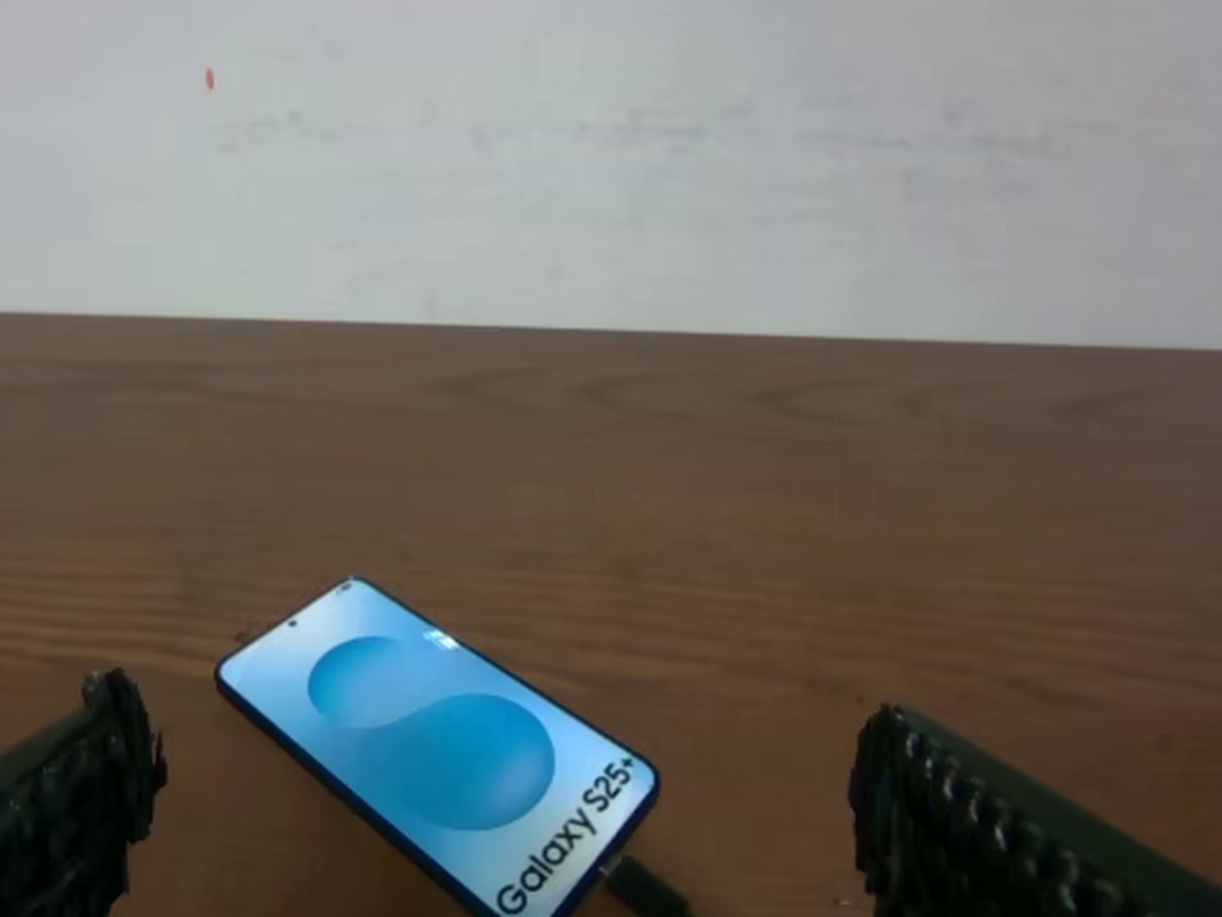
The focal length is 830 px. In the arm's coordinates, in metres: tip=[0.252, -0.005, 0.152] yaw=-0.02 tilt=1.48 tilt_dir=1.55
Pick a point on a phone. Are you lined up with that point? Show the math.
Phone: at (479, 775)
Going straight down, the gripper lands: below the image
Error right in the image ≈ -0.004 m
Error up in the image ≈ 0.116 m
Image right, in the arm's axes = (cos(yaw), sin(yaw)) = (cos(-0.02), sin(-0.02)) = (1.000, -0.020)
Image up, in the arm's axes = (-sin(yaw), cos(yaw)) = (0.020, 1.000)
Move = error right × image right + error up × image up = -0.004 × (1.000, -0.020) + 0.116 × (0.020, 1.000) = (-0.002, 0.116) m
New position = tip + move = (0.252, -0.005) + (-0.002, 0.116) = (0.250, 0.111) m
Length of the move = √((-0.002)² + 0.116²) = 0.116 m
Lined up (within 0.02 m)? 0.116 ≥ 0.02, so no
